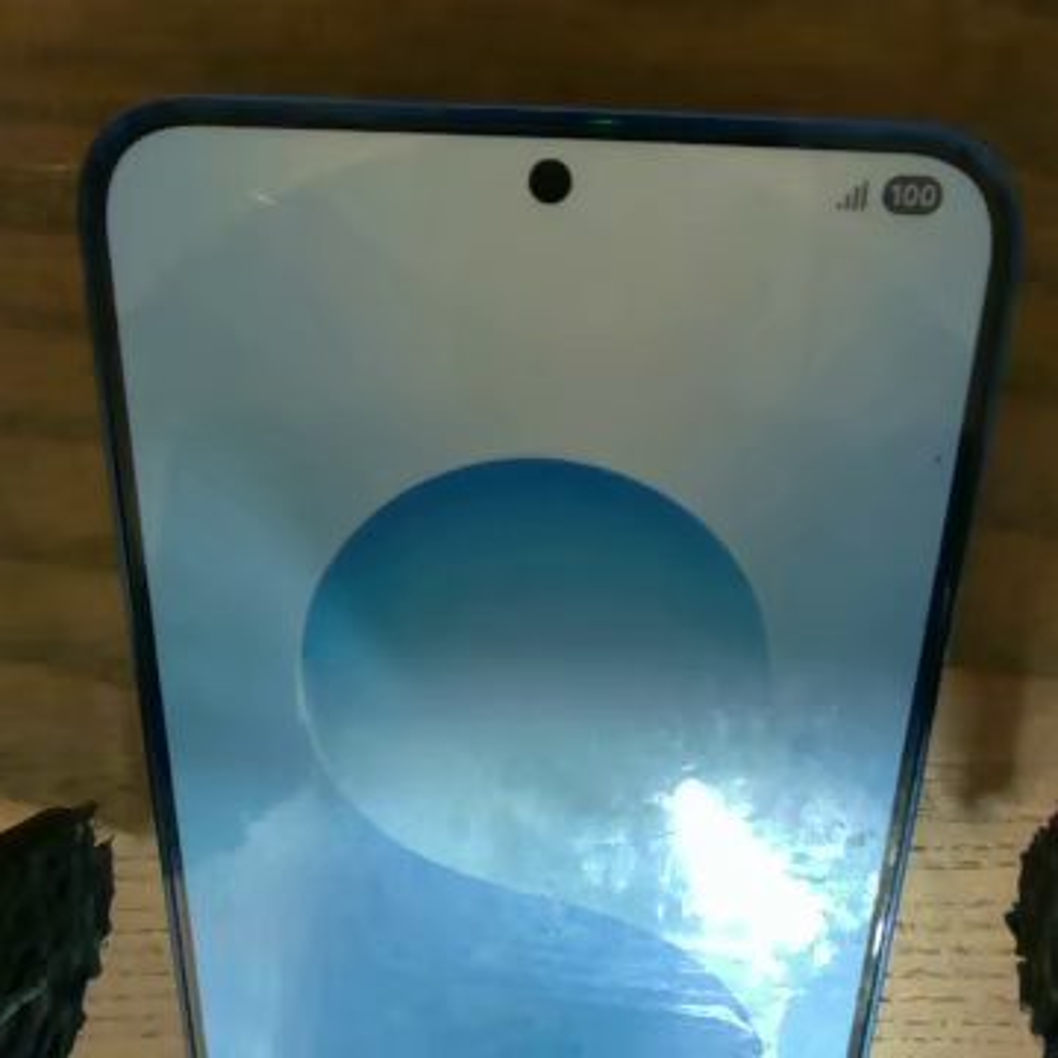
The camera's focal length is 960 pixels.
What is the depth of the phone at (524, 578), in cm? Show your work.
True span ~ 7.5 cm
Opposite edges: (124, 578), (956, 578)
Span in pixels = 956 - 124 = 832 px
Distance from the camera = focal length * true span / span in pixels = 960 * 7.5 / 832 = 8.7 cm
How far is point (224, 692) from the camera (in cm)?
8.9
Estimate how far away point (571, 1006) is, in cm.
10.2
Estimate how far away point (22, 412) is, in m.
0.09
